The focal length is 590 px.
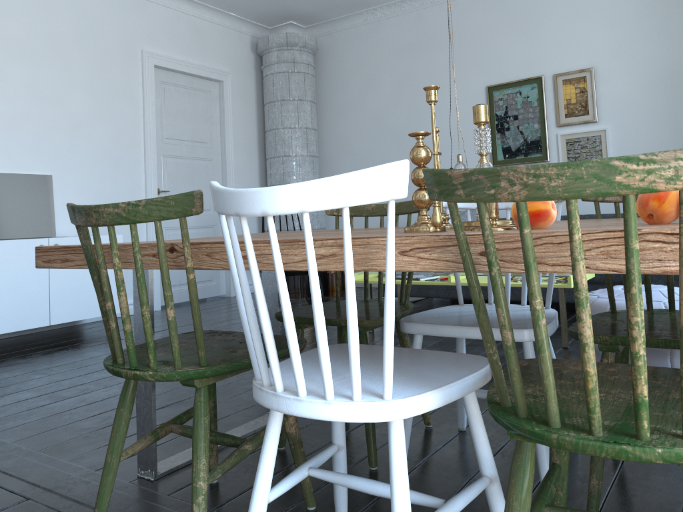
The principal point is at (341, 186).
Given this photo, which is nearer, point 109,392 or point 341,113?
point 109,392

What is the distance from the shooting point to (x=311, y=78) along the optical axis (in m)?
6.75

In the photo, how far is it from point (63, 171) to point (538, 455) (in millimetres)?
4446

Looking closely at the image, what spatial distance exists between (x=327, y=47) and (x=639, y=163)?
649cm

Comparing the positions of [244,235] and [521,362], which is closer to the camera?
[244,235]

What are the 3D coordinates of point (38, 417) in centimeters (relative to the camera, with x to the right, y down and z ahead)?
(-125, 96, 242)

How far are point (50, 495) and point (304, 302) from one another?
3937 millimetres

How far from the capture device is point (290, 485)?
4.05 feet

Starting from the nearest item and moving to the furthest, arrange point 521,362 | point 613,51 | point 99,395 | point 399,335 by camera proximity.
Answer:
point 521,362, point 399,335, point 99,395, point 613,51

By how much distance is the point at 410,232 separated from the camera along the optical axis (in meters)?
1.41

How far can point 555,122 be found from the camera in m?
5.48

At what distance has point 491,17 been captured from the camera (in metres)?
5.86

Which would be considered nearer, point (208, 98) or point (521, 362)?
point (521, 362)

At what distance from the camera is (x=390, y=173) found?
95 cm

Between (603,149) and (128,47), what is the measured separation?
4.44 m

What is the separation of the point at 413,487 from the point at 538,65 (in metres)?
4.73

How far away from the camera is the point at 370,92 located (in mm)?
6635

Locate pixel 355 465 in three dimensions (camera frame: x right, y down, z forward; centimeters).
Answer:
(4, 86, 180)

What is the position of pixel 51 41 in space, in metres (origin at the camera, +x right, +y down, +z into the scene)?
(-2.40, -1.20, 4.86)

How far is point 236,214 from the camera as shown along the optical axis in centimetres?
105

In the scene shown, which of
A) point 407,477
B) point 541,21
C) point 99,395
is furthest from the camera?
point 541,21

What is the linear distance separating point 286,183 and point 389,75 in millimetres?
1647

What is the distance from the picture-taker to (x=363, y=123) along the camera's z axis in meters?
6.68
